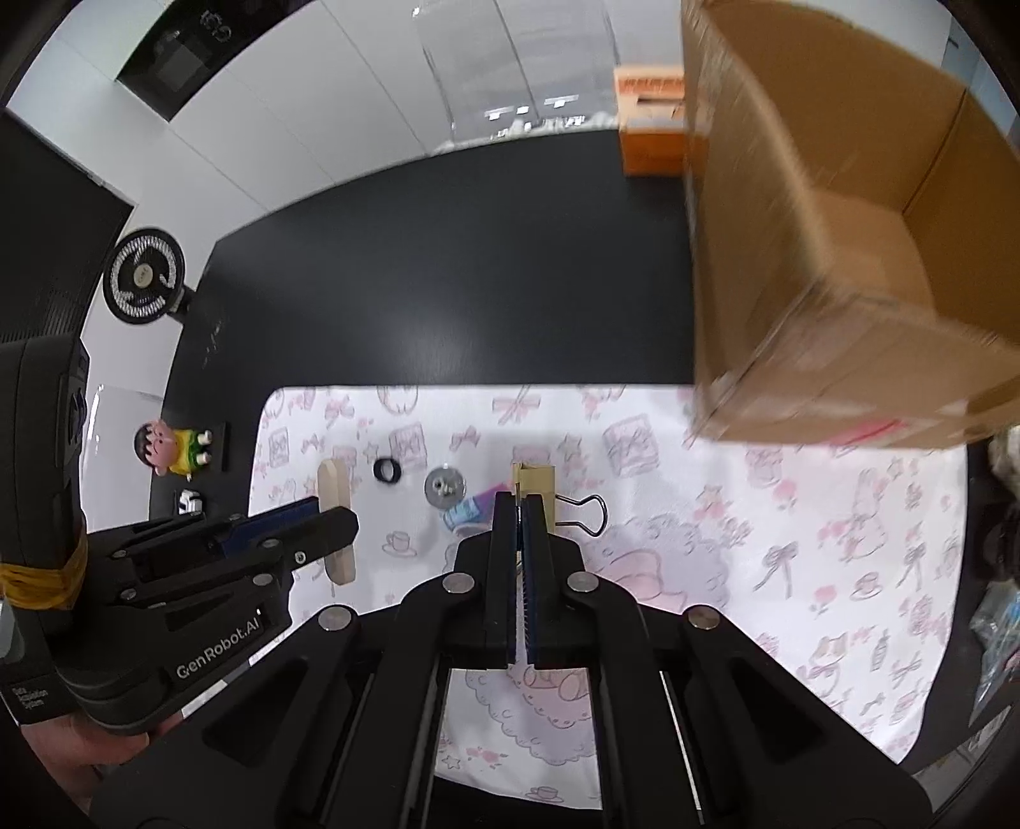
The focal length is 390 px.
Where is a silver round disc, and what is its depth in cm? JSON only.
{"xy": [444, 484], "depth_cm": 30.6}
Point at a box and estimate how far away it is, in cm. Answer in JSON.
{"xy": [649, 93], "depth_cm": 26.0}
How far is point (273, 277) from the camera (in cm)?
45.1
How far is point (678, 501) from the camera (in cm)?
24.5
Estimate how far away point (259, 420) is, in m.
0.40
